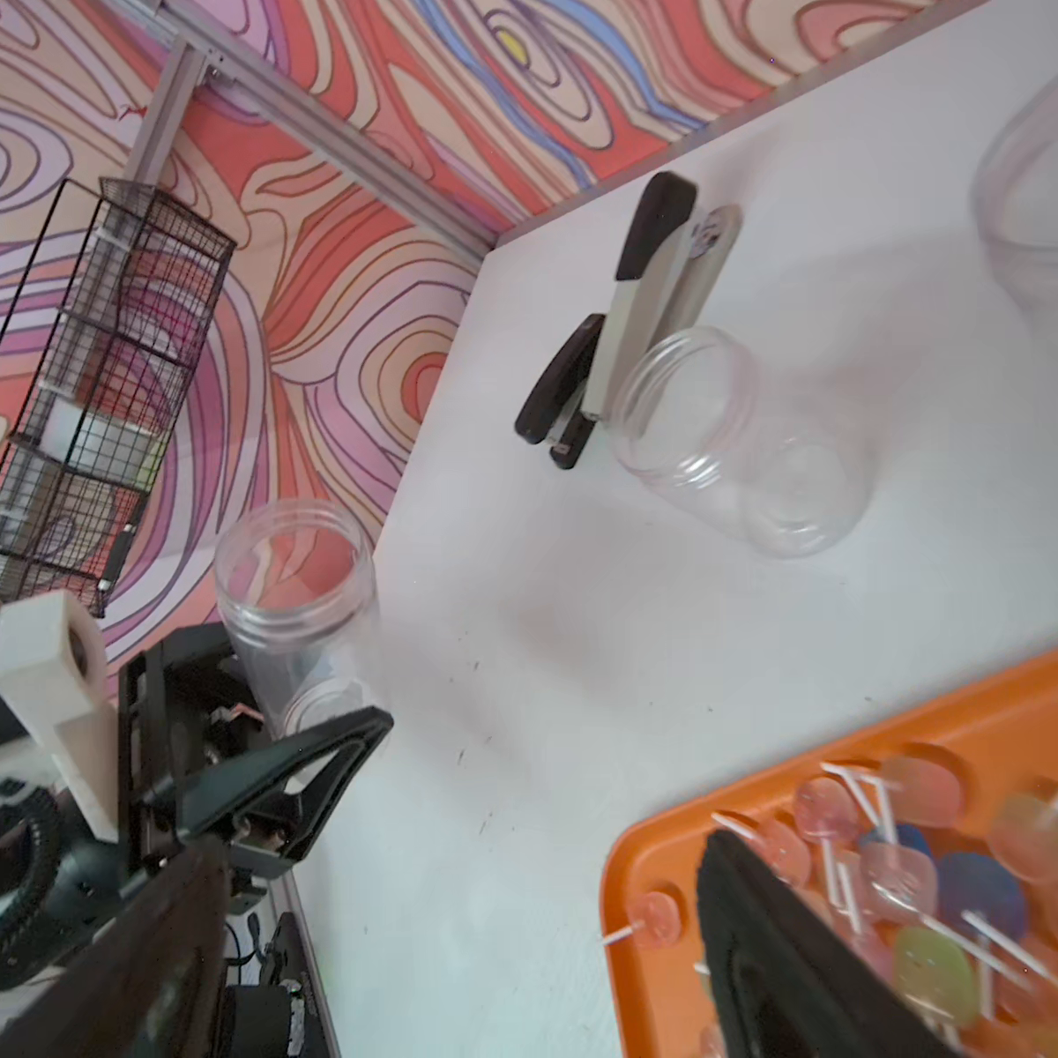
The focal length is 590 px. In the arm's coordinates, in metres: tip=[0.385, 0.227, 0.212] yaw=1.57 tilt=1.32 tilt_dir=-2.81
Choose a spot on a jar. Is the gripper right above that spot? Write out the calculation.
Jar: pixel (723, 457)
Spot straight below the gripper: (947, 963)
Offset right in the picture ≈ 0.013 m (as if seen from straight overhead; perspective puts the point's pixel left of the landing spot)
Offset up in the picture ≈ 0.154 m
Picture right, in the arm's axes = (cos(yaw), sin(yaw)) = (cos(1.57), sin(1.57)) = (0.001, 1.000)
Picture up, in the arm's axes = (-sin(yaw), cos(yaw)) = (-1.000, 0.001)
Move = offset right × picture right + offset up × picture up = 0.013 × (0.001, 1.000) + 0.154 × (-1.000, 0.001) = (-0.154, 0.013) m
New position = tip + move = (0.385, 0.227) + (-0.154, 0.013) = (0.231, 0.240) m
Distance to move = √((-0.154)² + 0.013²) = 0.155 m
Lined up (within 0.02 m)? 0.155 ≥ 0.02, so no
